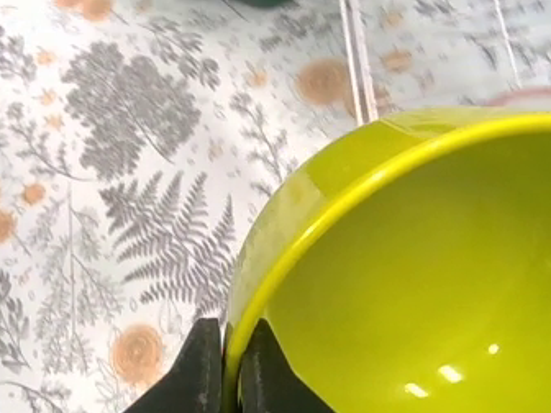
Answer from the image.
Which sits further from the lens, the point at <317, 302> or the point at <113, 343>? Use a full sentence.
Of the point at <113, 343> and the point at <317, 302>, the one farther from the camera is the point at <113, 343>.
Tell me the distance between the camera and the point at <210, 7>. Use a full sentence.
The camera is separated from the point at <210, 7> by 55 cm.
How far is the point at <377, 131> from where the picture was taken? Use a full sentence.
The distance from the camera to the point at <377, 131> is 13 cm.
